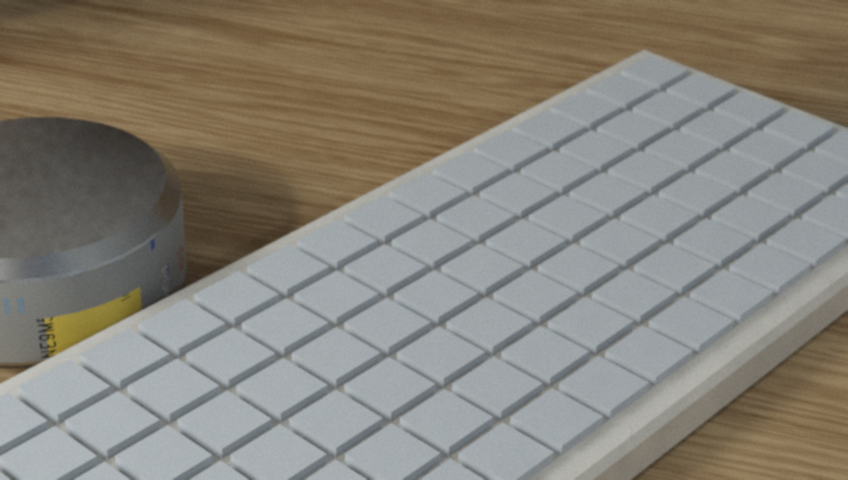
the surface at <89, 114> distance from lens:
57.1 centimeters
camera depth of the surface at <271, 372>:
42.2 centimeters
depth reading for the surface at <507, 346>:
43.9 centimeters
